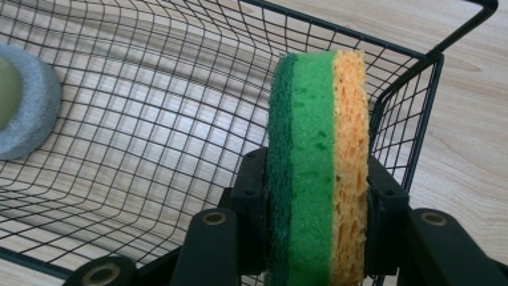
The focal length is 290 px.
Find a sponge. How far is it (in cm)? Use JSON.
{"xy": [29, 121], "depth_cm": 18.8}
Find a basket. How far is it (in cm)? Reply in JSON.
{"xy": [162, 59], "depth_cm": 21.6}
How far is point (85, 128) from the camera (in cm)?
21.0
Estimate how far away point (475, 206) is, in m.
0.199
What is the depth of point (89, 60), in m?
0.217
